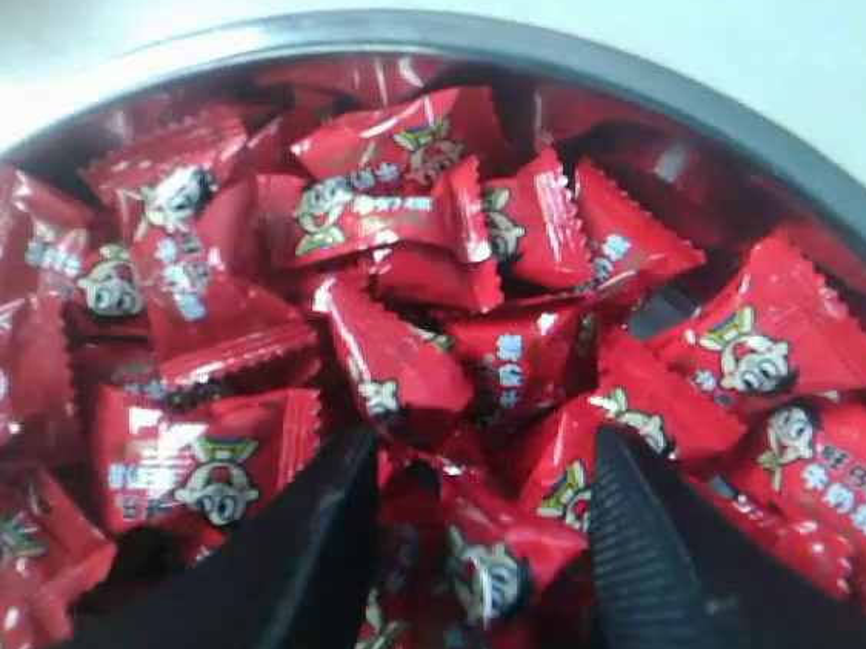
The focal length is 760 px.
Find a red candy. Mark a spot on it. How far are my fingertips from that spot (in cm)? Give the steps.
Where the fingertips would meet: pixel (486, 479), depth ≈ 12.0 cm
Red candy: pixel (774, 340), depth ≈ 12.8 cm
Ahead = object depth - fingertip depth = 12.8 - 12.0 = 0.8 cm
Right of the fingertips ≈ 4.8 cm
Down from the fingertips ≈ -2.1 cm
Total distance = sqrt(ahead^2 + right^2 + down^2) = sqrt(0.8^2 + 4.8^2 + (-2.1)^2) = 5.3 cm
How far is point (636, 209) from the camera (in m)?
0.143
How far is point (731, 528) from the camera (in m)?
0.087
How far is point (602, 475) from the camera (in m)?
0.109
